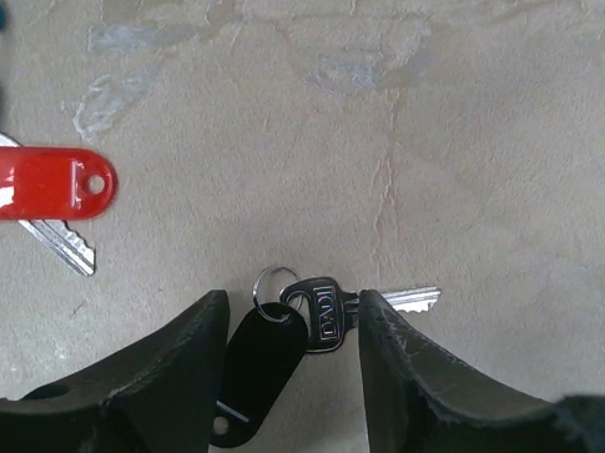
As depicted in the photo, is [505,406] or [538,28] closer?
[505,406]

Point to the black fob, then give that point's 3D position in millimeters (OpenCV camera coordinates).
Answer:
[253, 368], at (-15, 44, 152)

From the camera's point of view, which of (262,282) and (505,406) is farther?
(262,282)

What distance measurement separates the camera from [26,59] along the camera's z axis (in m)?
0.15

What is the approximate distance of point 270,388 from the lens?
0.15 m

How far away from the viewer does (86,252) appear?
0.494 ft

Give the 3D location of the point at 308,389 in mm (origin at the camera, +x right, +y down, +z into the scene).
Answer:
(2, 52, 156)

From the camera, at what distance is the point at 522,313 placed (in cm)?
16.4

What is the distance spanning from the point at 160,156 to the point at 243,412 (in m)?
0.08

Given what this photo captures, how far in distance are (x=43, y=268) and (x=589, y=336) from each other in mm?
182

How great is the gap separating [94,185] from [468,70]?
0.13 m

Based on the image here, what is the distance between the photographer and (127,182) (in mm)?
153

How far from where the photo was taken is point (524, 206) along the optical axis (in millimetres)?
165

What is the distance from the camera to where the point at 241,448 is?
15.4 centimetres

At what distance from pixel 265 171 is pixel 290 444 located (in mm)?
88

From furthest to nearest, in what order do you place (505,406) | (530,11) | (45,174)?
(530,11)
(45,174)
(505,406)

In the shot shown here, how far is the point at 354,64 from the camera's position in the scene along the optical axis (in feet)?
0.53

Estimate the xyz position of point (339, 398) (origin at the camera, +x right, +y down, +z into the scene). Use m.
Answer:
(0.012, 0.056, 0.157)
